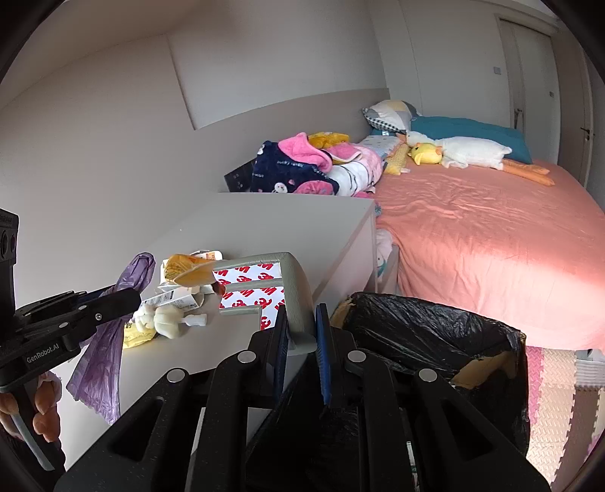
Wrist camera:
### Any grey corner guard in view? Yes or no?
Yes

